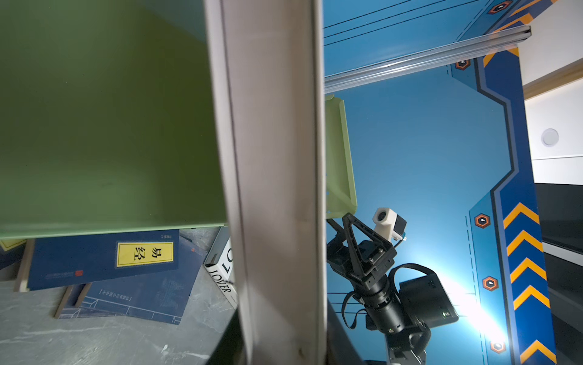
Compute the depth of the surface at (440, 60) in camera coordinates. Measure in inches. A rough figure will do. 27 inches
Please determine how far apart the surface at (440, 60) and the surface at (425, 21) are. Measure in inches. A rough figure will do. 8 inches
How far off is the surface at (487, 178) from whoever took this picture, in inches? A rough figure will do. 27 inches
